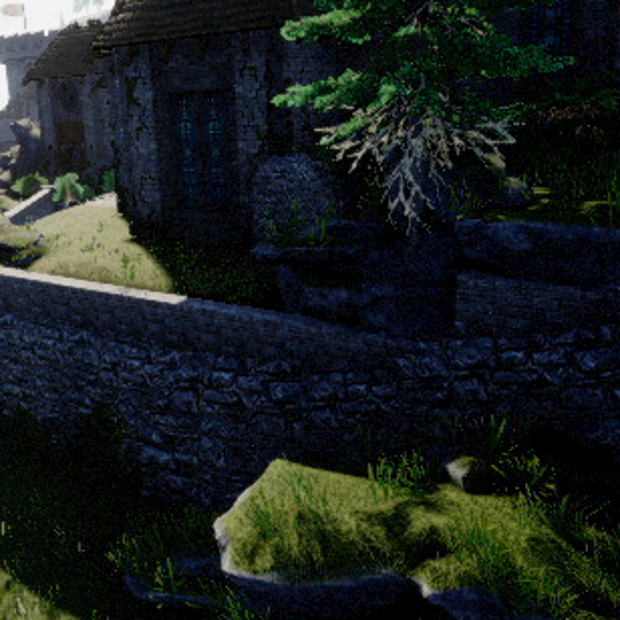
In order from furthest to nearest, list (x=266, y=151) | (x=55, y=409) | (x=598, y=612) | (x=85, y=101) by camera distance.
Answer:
(x=85, y=101), (x=266, y=151), (x=55, y=409), (x=598, y=612)

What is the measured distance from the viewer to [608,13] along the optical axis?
15.3m

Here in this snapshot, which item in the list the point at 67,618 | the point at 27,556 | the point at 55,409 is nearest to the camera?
the point at 67,618

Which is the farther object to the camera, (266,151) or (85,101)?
(85,101)

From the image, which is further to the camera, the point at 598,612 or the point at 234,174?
the point at 234,174

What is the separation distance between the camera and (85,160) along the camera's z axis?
39.4 meters

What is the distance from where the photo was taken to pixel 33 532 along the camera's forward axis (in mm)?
14152

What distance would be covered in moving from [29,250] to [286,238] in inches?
373

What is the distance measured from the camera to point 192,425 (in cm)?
1372

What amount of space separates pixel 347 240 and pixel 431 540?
6071mm

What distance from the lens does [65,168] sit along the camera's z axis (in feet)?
132

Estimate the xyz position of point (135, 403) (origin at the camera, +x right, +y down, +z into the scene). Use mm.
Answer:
(-3933, 2027, 14324)

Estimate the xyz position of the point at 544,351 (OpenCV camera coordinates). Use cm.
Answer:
(344, 52, 1061)

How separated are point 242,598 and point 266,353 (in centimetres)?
433

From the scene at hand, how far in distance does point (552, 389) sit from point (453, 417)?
1619mm

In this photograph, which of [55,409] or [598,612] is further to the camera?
[55,409]

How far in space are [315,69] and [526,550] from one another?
12.7m

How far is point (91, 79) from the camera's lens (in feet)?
121

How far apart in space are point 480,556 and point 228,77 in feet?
42.2

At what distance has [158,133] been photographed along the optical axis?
18.1 m

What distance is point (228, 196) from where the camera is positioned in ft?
58.7

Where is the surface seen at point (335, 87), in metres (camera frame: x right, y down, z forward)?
(0.39, -3.73, 10.49)

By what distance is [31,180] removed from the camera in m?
38.8
